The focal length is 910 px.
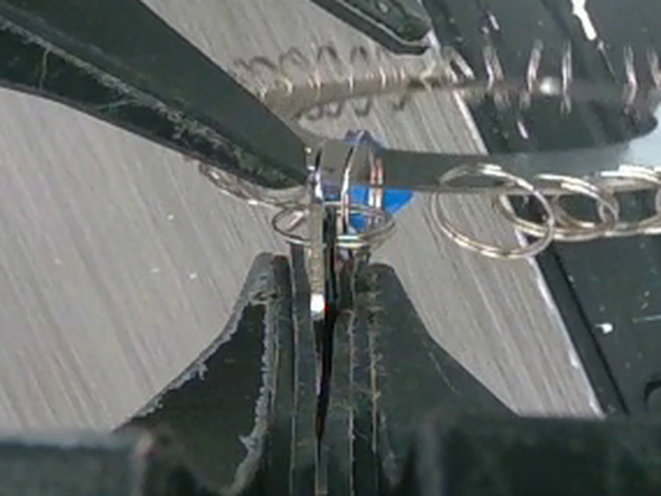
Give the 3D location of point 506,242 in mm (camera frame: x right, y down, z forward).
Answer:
(88, -3, 453)

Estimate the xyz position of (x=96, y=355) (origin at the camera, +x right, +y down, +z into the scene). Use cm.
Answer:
(-13.5, 6.1, 53.6)

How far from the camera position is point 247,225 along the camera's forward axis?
0.492m

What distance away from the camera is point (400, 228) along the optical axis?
1.533ft

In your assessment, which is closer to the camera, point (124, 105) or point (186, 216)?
point (124, 105)

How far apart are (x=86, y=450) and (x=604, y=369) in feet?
1.475

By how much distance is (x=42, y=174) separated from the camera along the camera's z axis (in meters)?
0.522

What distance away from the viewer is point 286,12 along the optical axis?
461mm

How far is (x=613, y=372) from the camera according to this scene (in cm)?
45.2

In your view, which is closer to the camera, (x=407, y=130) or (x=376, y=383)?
(x=376, y=383)

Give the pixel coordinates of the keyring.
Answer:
[604, 200]

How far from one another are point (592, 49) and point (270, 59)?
0.163 metres

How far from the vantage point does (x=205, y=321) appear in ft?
1.677

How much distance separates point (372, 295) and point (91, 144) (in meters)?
0.419

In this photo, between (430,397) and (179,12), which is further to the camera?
(179,12)

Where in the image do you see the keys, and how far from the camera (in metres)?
(353,200), 0.151 metres

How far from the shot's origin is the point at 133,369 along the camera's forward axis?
53.1 cm

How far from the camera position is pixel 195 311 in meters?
0.512

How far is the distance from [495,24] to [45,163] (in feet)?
0.868
